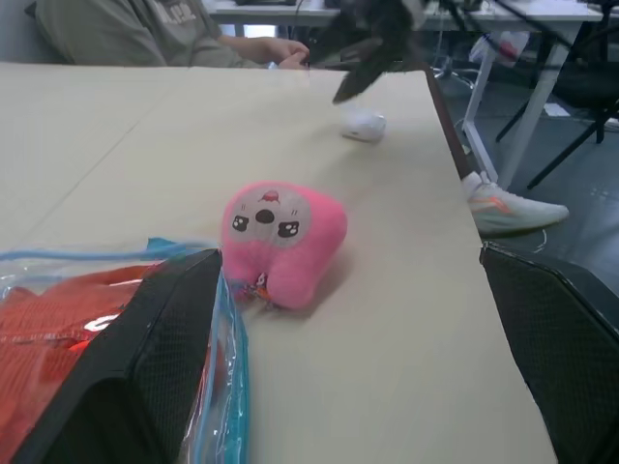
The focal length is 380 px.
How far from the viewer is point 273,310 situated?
10.40 inches

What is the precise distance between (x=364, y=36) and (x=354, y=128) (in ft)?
0.46

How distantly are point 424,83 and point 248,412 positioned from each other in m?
0.61

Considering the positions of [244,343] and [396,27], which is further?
[396,27]

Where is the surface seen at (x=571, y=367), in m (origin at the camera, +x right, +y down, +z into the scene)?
(0.047, 0.024, 0.067)

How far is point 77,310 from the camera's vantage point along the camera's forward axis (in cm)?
23.1

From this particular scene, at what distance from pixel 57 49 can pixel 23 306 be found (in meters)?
0.86

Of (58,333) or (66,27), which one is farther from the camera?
(66,27)

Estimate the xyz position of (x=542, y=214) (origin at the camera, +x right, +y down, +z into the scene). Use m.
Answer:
(0.554, -0.048, 0.901)

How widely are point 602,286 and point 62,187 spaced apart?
0.47m

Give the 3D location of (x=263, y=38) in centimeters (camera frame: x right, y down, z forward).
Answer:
(-11.6, -49.5, 95.3)

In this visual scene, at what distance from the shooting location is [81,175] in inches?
16.64

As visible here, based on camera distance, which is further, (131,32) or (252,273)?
(131,32)

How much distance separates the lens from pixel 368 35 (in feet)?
1.17

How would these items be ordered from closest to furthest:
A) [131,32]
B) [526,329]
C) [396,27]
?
1. [526,329]
2. [396,27]
3. [131,32]

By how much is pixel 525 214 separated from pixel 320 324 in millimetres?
833

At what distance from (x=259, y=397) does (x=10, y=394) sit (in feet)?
0.41

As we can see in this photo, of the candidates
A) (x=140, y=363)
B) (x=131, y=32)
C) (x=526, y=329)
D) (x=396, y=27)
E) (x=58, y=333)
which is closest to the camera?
(x=140, y=363)

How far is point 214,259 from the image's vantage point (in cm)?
9.6

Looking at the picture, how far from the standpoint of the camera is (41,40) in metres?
0.82

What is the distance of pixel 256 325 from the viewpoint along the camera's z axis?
0.838 ft

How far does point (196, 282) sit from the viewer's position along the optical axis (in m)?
0.08

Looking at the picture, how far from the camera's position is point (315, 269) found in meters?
0.26
